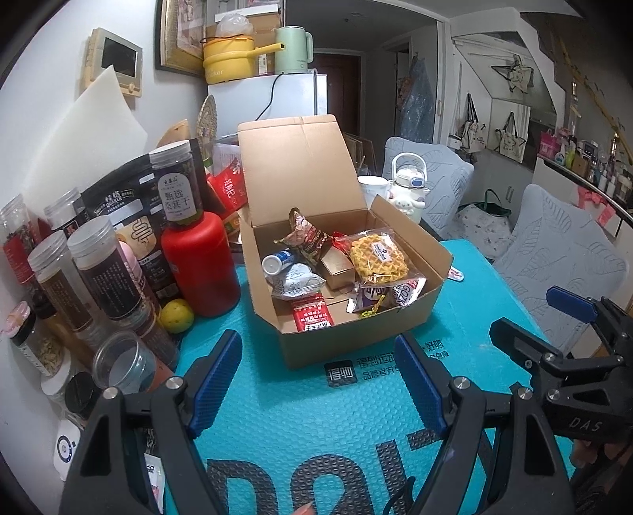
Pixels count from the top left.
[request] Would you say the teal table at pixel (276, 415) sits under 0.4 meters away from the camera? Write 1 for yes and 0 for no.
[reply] 1
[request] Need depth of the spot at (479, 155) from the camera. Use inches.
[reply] About 66.2 inches from the camera.
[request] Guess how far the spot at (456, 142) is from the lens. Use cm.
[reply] About 158.4 centimeters.
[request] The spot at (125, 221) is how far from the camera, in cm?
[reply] Somewhere near 28.8 centimeters.
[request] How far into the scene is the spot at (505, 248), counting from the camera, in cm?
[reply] 60.8 centimeters from the camera.
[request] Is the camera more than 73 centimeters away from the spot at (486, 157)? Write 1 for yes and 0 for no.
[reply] 1
